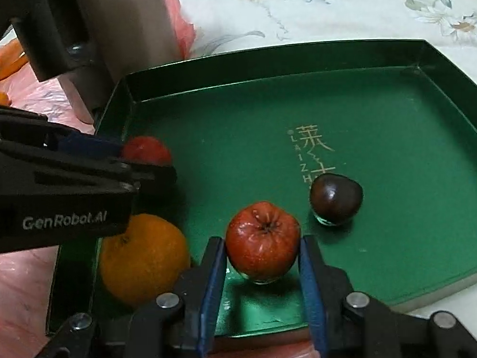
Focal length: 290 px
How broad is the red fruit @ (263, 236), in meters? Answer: 0.029
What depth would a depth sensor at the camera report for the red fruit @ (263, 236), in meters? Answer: 0.108
